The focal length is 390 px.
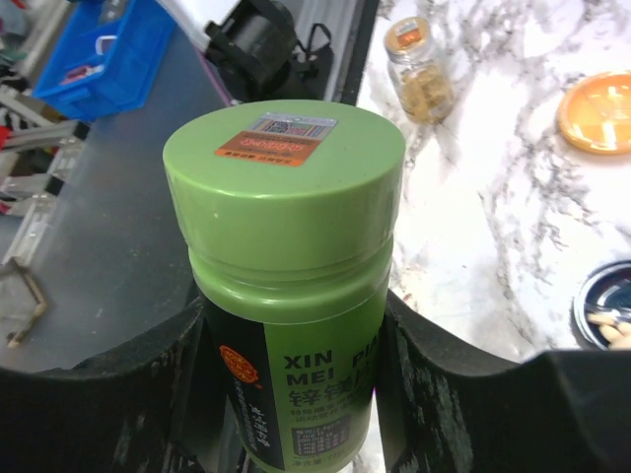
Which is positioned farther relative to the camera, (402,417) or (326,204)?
(402,417)

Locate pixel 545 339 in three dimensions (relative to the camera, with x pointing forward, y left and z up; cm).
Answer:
(27.9, -16.5, -7.3)

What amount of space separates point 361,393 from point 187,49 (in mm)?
719

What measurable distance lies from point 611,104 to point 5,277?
83.6cm

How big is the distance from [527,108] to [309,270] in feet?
1.201

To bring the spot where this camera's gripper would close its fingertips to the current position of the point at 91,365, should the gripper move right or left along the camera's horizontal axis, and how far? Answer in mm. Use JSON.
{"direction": "left", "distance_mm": 37}

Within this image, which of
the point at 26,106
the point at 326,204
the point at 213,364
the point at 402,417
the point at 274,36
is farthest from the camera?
the point at 26,106

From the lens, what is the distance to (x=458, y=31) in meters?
0.425

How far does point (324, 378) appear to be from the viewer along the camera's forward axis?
0.092 metres

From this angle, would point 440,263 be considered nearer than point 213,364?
No

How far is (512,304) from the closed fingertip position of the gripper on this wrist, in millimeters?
217

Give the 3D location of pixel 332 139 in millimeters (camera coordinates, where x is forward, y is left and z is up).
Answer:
(77, -3, 20)

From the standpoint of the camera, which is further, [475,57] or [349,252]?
[475,57]

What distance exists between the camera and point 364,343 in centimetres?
9.3

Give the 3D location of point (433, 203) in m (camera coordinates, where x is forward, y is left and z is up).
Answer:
(0.359, -0.107, 0.033)

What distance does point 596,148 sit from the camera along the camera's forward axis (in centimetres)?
30.3

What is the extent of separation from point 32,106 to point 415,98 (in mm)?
1929

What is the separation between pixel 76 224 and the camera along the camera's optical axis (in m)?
0.614

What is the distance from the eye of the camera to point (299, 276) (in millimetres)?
70

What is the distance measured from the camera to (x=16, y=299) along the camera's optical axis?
23.19 inches

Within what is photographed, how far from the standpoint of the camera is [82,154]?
2.285 ft

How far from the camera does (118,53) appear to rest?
2.035 feet

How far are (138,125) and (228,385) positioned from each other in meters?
0.649

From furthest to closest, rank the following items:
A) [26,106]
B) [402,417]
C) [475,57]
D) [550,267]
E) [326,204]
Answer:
[26,106] > [475,57] > [550,267] > [402,417] > [326,204]

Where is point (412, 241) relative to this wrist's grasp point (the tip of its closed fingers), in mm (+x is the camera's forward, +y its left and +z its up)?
(204, -92, 17)

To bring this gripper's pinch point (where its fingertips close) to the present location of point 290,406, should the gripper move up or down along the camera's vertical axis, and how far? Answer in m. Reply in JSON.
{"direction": "down", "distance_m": 0.023}

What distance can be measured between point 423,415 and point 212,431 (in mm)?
66
